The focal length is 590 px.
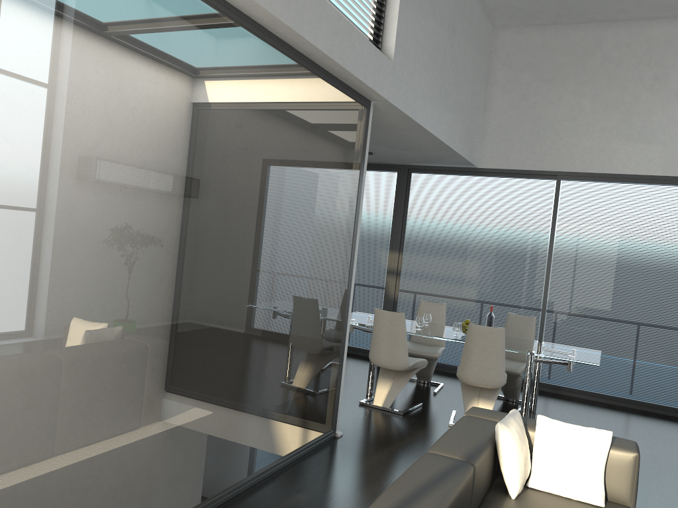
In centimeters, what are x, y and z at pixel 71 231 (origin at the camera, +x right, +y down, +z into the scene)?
(-102, -9, 224)

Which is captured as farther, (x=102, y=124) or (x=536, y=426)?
(x=536, y=426)

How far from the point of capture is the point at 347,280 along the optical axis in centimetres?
462

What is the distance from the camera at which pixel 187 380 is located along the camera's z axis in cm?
297

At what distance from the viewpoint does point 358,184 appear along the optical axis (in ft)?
15.2

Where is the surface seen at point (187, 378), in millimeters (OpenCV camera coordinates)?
(-767, 630, 2963)

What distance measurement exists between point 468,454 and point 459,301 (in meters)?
5.09

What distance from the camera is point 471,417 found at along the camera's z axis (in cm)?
330

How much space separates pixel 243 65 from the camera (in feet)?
10.2

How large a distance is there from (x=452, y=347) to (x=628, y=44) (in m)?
4.23

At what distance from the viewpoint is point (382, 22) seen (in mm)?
4620

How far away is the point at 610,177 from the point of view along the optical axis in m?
6.95

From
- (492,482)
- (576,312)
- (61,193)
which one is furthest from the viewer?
(576,312)

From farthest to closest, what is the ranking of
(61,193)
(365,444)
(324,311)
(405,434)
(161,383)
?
(405,434) → (365,444) → (324,311) → (161,383) → (61,193)

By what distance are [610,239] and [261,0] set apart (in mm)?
5485

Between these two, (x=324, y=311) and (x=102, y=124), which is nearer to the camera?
(x=102, y=124)

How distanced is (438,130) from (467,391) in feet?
8.40

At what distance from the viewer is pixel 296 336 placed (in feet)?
13.0

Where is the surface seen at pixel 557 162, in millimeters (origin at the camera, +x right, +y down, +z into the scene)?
(2683, -1125, 7200)

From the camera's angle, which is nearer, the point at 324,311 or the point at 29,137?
the point at 29,137

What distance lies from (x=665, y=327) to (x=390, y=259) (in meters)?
3.40

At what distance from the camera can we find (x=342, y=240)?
447cm

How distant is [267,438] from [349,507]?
0.67 metres
